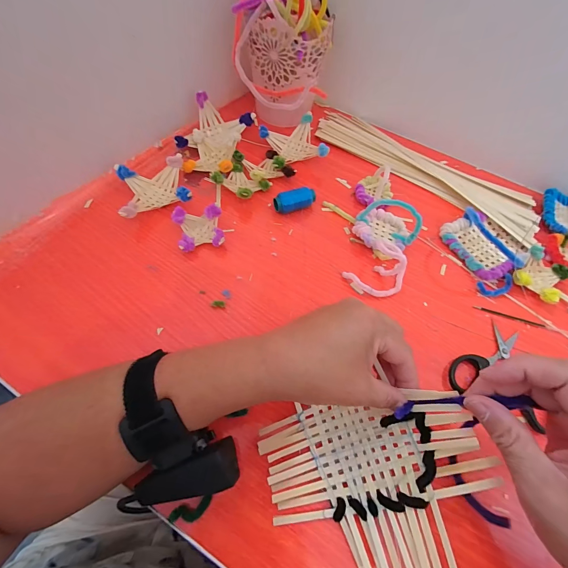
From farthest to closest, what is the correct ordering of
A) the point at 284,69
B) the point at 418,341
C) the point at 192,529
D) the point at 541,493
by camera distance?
the point at 284,69, the point at 418,341, the point at 192,529, the point at 541,493

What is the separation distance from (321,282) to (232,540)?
249mm

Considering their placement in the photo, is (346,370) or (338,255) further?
(338,255)

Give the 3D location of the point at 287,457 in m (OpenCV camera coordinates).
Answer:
(0.003, 0.147, 0.248)

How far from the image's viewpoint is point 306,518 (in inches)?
9.13

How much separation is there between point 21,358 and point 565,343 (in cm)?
57.3

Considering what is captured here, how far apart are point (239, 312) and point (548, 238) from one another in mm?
413

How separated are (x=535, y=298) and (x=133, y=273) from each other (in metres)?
0.480

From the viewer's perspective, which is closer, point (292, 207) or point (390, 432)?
point (390, 432)

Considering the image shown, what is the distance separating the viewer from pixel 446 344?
1.038 ft

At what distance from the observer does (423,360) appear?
0.303 m

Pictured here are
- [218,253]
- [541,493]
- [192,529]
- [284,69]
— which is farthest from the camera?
[284,69]

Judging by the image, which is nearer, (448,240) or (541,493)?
(541,493)

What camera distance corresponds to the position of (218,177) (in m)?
0.380

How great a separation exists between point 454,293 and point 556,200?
25.8 centimetres

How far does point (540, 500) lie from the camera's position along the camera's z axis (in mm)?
158

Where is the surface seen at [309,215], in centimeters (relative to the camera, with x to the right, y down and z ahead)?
(3.4, -9.4, 39.7)

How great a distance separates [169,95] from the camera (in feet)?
1.421

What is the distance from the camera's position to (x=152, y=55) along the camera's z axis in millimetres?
389

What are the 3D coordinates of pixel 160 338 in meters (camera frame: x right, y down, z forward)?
(-0.126, 0.056, 0.297)

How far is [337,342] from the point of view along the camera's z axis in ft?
0.636

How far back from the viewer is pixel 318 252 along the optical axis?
367 millimetres

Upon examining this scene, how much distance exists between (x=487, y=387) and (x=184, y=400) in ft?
0.666
